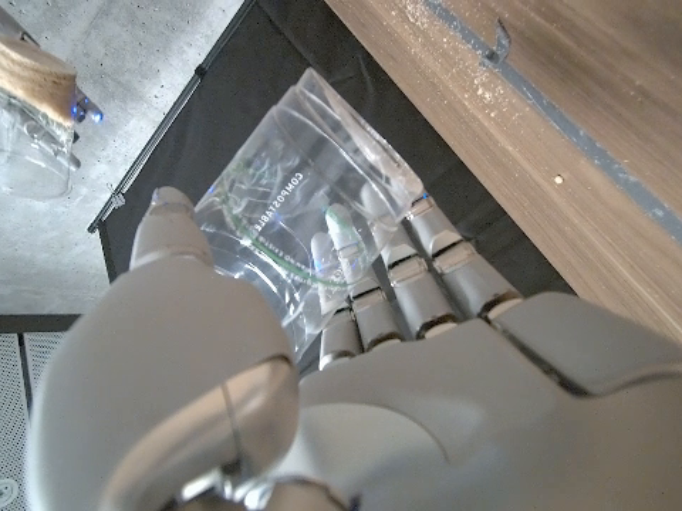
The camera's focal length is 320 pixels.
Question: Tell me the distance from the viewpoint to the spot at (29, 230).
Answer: about 1012 mm

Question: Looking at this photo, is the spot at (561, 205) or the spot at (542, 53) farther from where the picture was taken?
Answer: the spot at (561, 205)

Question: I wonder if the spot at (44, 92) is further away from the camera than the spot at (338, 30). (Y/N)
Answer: N

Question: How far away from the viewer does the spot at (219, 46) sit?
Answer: about 854 mm

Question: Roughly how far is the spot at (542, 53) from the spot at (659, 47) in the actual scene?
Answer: about 69 mm

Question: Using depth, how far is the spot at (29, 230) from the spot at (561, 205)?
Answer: about 1425 mm

